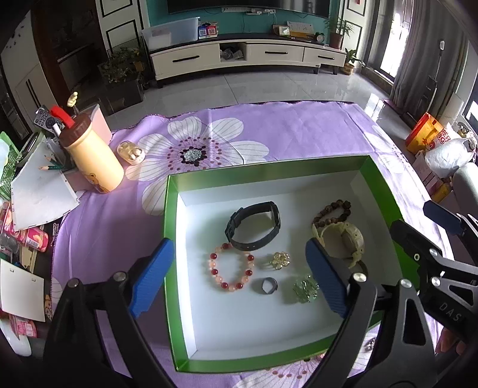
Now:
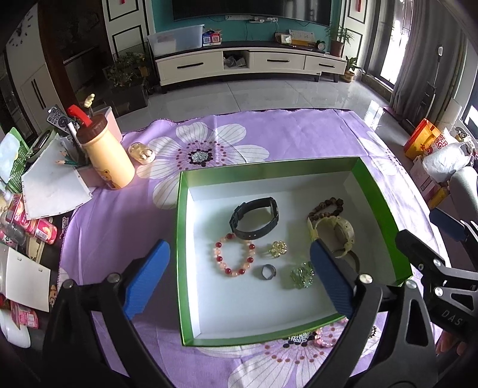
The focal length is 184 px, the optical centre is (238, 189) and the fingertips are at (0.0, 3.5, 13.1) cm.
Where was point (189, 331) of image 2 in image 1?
[183, 351]
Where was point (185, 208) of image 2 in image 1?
[175, 215]
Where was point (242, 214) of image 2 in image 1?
[239, 221]
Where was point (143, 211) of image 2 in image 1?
[132, 217]
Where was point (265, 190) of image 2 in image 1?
[265, 192]
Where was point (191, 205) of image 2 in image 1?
[182, 211]
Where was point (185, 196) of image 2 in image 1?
[175, 202]
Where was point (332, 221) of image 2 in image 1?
[339, 228]
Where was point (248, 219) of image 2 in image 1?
[246, 226]
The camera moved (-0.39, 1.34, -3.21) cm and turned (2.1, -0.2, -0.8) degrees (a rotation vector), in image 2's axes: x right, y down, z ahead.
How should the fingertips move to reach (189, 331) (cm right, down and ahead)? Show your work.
In image 1: (183, 351)
Lens distortion: too large to triangulate
Depth ≈ 14.0 cm
Right of the camera ≈ -5.0 cm
Down from the camera ≈ 14.4 cm
From the fingertips = (right, down, depth) - fingertips = (-5.0, 14.4, 14.0) - (0.0, 3.5, 13.1) = (-5.0, 10.9, 0.9) cm
Would the fingertips close on that exact spot? no
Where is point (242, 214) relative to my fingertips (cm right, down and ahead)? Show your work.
In image 1: (239, 221)
Lens distortion: small
With the camera's turn undone = (239, 221) rotated by (-2.1, 0.2, 0.8) degrees = (239, 228)
Disparity in y = 228 - 214 = 14 px
Pixels from centre = 228 - 189 = 39 px
Depth = (focal length * move down - pixels from centre * move ahead) / disparity = (184 * 1.34 - 39 * (-3.21)) / 14 = (246.56 - (-125.19)) / 14 = 371.75 / 14 = 26.6 cm
Right of the camera = (x - centre x) * depth / focal length = (242 - 238) * 26.6 / 184 = 0.6 cm
Down from the camera = (y - centre y) * depth / focal length = (214 - 189) * 26.6 / 184 = 3.6 cm
From the fingertips = (right, down, depth) - fingertips = (0.6, 3.6, 26.6) - (0.0, 3.5, 13.1) = (0.6, 0.1, 13.5) cm
Would the fingertips close on that exact spot? no
